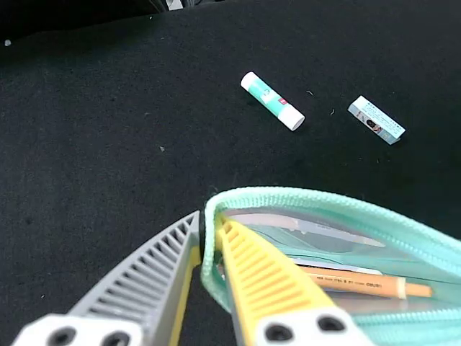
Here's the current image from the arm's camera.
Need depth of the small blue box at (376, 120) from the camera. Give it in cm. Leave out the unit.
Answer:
29.3
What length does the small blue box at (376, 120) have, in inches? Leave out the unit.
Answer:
2.0
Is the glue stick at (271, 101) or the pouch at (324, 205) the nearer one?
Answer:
pouch
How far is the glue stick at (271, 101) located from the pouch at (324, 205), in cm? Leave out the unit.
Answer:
17.7
